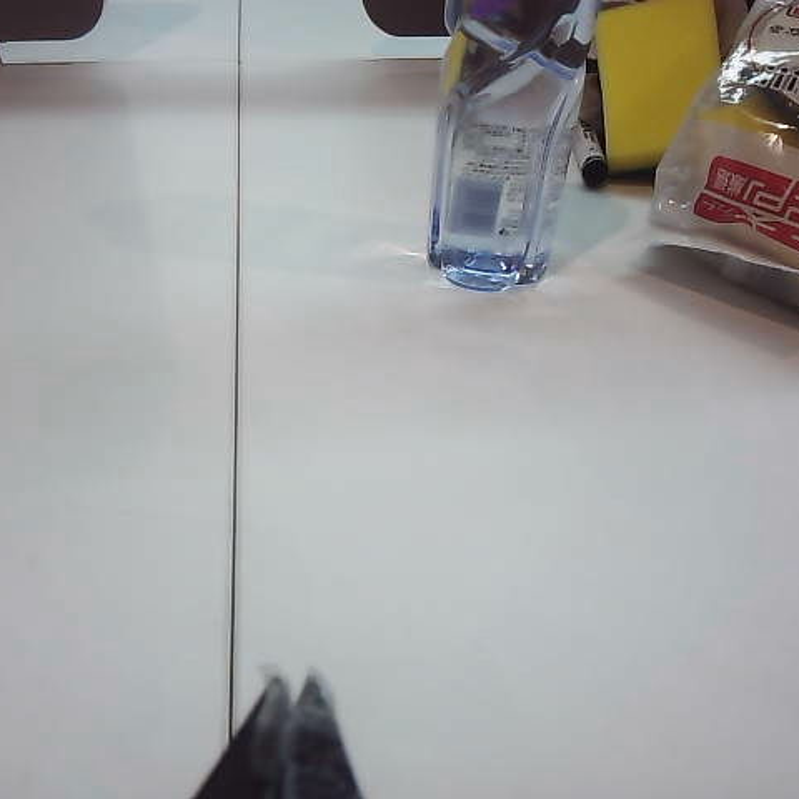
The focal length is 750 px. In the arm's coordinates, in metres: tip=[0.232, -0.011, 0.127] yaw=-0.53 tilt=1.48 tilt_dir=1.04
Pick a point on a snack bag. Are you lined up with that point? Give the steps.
Snack bag: pixel (774, 173)
Going straight down, the gripper lands: below the image
Error right in the image: about 0.174 m
Error up in the image: about 0.263 m
Image right, in the arm's axes = (cos(yaw), sin(yaw)) = (cos(-0.53), sin(-0.53)) = (0.863, -0.506)
Image up, in the arm's axes = (-sin(yaw), cos(yaw)) = (0.506, 0.863)
Move = error right * image right + error up * image up = 0.174 * (0.863, -0.506) + 0.263 * (0.506, 0.863) = (0.283, 0.139) m
Target = tip + move = (0.232, -0.011) + (0.283, 0.139) = (0.515, 0.128) m
Length of the move = sqrt(0.283^2 + 0.139^2) = 0.315 m
Lined up (within 0.02 m)? 0.315 >= 0.02, so no
